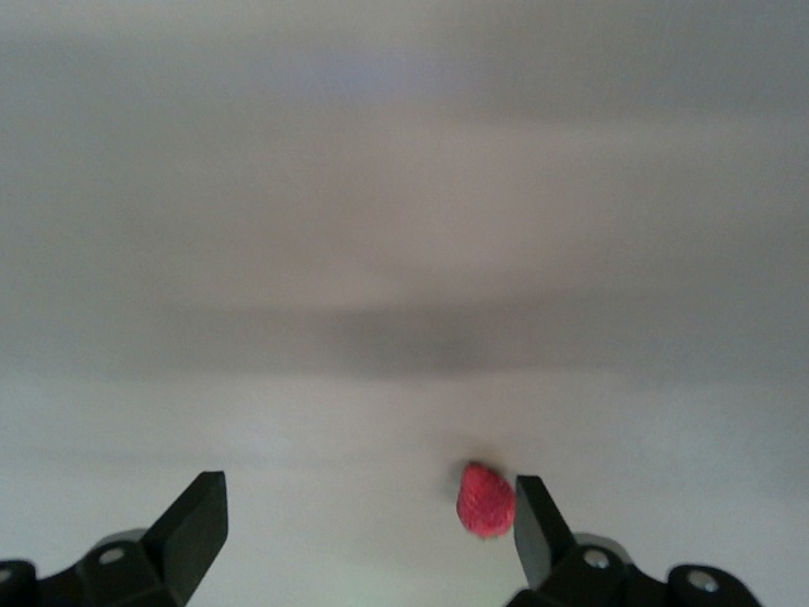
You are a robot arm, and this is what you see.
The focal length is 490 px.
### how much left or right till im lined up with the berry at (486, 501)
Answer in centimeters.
Right by 5.1 cm.

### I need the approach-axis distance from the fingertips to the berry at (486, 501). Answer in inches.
Approximately 3.0 in.

